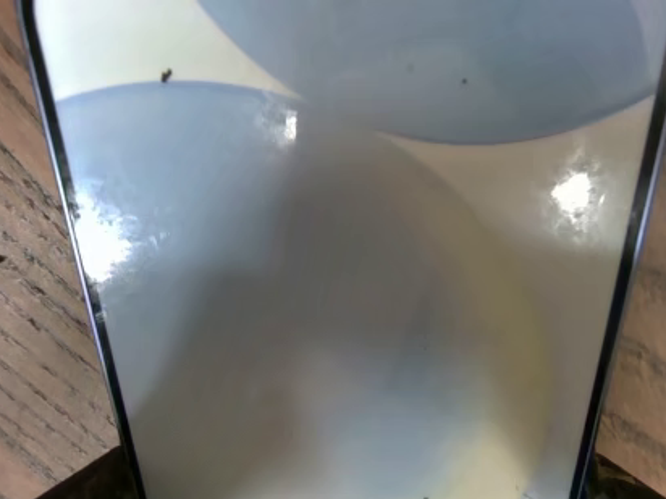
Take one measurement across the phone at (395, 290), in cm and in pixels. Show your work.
Actual size: about 7.3 cm
Endpoints: (84, 290), (626, 290)
Apparent size = 626 - 84 = 542 px
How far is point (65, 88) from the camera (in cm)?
6.0
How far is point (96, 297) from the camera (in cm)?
7.0
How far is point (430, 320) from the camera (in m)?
0.071
